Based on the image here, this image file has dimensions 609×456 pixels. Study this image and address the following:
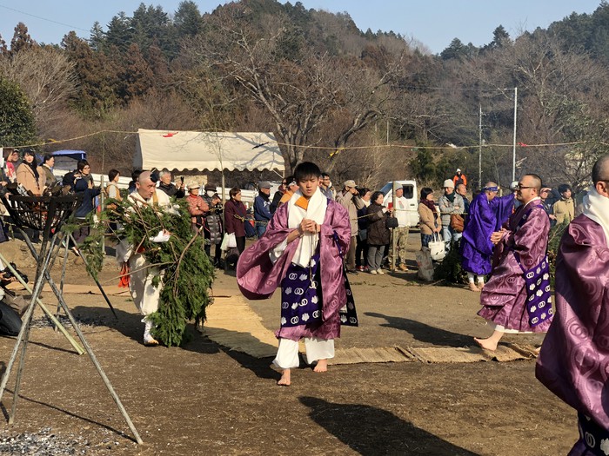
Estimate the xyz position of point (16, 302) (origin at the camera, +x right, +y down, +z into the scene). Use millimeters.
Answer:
(-3050, 794, 8625)

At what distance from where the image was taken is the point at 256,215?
15.5 meters

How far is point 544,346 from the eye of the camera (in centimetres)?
373

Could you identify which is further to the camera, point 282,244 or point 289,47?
point 289,47

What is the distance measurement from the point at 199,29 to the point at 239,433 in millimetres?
66813

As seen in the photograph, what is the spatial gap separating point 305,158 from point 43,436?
1209 inches

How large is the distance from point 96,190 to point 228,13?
132ft

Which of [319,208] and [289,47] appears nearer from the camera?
[319,208]

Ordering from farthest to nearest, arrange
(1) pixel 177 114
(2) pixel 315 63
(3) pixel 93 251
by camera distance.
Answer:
1. (1) pixel 177 114
2. (2) pixel 315 63
3. (3) pixel 93 251

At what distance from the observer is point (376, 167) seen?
121ft

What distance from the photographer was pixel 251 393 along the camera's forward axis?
632 cm

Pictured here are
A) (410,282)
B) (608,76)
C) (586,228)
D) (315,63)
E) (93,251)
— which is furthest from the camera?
(608,76)

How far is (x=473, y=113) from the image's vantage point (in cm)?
6350

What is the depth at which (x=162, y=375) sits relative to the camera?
689 centimetres

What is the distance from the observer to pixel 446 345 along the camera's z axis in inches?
337

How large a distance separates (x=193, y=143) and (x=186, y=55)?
30592 mm

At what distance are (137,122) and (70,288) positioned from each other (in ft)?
109

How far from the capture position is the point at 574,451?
362cm

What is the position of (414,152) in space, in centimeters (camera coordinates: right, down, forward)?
(609, -419, 4497)

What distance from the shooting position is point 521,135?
45344mm

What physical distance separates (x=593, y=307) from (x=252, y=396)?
3.32m

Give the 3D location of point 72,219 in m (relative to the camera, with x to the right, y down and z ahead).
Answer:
(-1.95, -0.07, 6.82)

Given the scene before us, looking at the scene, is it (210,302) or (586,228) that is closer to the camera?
(586,228)
